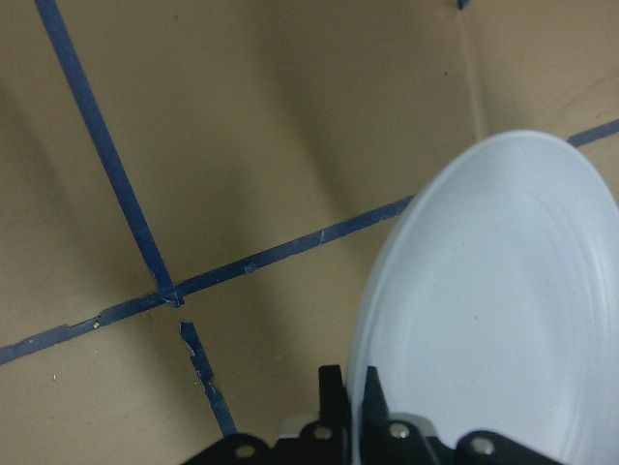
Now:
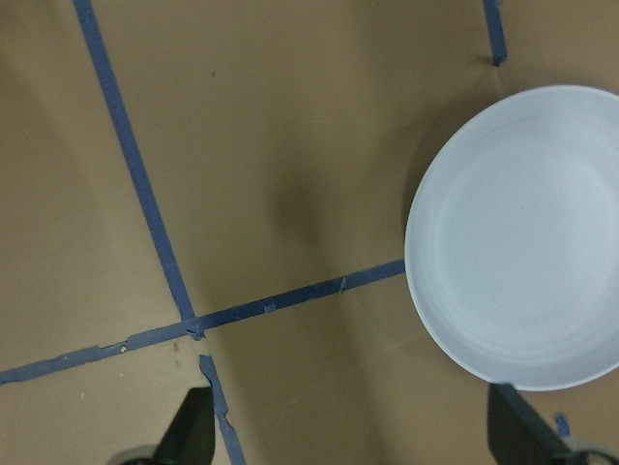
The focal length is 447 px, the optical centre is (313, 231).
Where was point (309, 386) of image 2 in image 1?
[293, 341]
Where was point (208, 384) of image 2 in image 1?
[190, 351]
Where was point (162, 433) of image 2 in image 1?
[144, 407]
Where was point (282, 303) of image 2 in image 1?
[263, 262]
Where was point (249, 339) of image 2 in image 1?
[230, 301]
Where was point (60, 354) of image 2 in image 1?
[24, 337]
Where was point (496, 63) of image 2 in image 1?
[460, 6]
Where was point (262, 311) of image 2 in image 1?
[242, 272]
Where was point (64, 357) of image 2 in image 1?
[29, 341]
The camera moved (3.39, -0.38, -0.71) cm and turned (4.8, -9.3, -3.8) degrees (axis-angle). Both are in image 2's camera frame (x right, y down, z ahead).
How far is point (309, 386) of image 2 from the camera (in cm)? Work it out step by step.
In image 1: (293, 341)
Lens distortion: small
Without the rotation = (293, 341) rotated by (-4.8, 9.3, 3.8) degrees = (357, 383)
Disparity in x = 357 - 309 = 48 px
Pixels from centre = 357 - 313 = 44 px
Depth = (focal length * move right - pixels from centre * move ahead) / disparity = (447 * 3.39 - 44 * (-0.71)) / 48 = (1515.33 - (-31.24)) / 48 = 1546.57 / 48 = 32.2 cm
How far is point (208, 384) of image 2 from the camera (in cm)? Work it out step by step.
In image 1: (190, 351)
Lens distortion: small
Without the rotation = (190, 351) rotated by (-4.8, 9.3, 3.8) degrees = (254, 382)
Disparity in x = 254 - 208 = 46 px
Pixels from centre = 254 - 313 = -59 px
Depth = (focal length * move right - pixels from centre * move ahead) / disparity = (447 * 3.39 - (-59) * (-0.71)) / 46 = (1515.33 - 41.89) / 46 = 1473.44 / 46 = 32.0 cm
